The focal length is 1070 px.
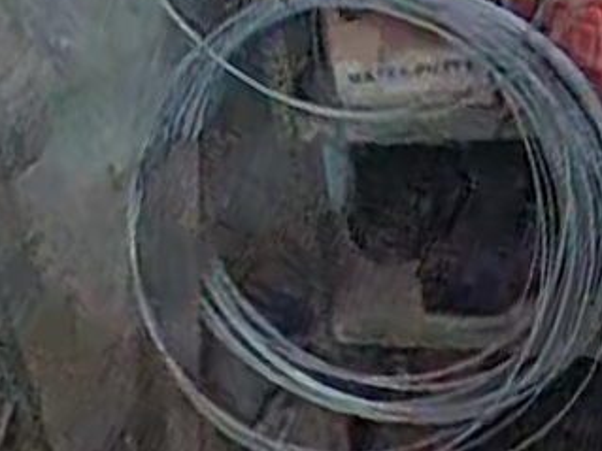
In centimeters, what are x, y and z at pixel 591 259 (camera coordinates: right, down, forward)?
(40.3, 4.7, 146.6)

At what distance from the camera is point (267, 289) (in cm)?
187.9

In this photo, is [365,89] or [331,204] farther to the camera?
[331,204]

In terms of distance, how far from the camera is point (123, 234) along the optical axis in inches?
60.93

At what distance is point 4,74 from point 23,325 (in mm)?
322

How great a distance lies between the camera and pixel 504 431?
1.568 meters

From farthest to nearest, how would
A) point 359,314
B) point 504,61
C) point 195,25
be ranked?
1. point 359,314
2. point 195,25
3. point 504,61

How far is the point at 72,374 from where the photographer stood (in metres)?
1.563

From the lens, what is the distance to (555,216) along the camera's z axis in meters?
1.387

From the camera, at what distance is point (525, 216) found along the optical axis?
1.528 metres

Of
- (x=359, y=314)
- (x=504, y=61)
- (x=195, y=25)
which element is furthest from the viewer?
(x=359, y=314)

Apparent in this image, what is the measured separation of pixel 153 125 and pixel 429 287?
56.1cm

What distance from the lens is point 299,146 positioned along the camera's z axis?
63.54 inches

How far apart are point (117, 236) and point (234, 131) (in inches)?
9.34

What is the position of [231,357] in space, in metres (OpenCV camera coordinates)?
(-0.110, 0.208, 1.686)

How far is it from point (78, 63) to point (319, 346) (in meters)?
0.732

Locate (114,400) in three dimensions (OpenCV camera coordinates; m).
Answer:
(-0.283, 0.266, 1.627)

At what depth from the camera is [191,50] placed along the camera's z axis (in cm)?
151.3

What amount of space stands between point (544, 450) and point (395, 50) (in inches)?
27.31

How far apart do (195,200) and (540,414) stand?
635mm

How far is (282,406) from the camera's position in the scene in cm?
174.6

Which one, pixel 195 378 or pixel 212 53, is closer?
pixel 212 53

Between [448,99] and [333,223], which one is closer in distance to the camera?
[448,99]
